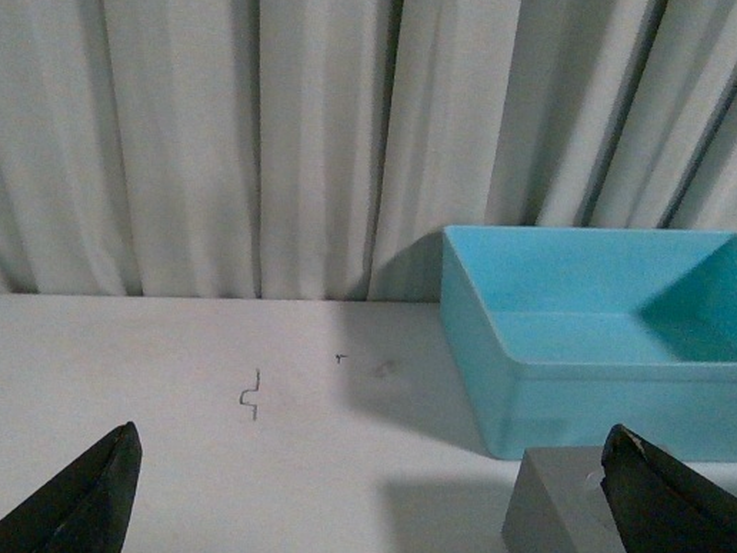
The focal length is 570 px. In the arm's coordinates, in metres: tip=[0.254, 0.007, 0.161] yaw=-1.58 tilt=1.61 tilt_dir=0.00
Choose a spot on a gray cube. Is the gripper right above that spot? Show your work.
Gray cube: pixel (560, 537)
Where the gripper would land: below the picture
Gap right in the picture ≈ 0.134 m
Gap up in the picture ≈ 0.132 m
Picture right, in the arm's axes = (cos(yaw), sin(yaw)) = (cos(-1.58), sin(-1.58)) = (-0.009, -1.000)
Picture up, in the arm's axes = (-sin(yaw), cos(yaw)) = (1.000, -0.009)
Move = gap right * picture right + gap up * picture up = 0.134 * (-0.009, -1.000) + 0.132 * (1.000, -0.009) = (0.131, -0.135) m
New position = tip + move = (0.254, 0.007) + (0.131, -0.135) = (0.385, -0.128) m
Length of the move = sqrt(0.131^2 + (-0.135)^2) = 0.188 m
Lined up (within 0.02 m)? 0.188 >= 0.02, so no
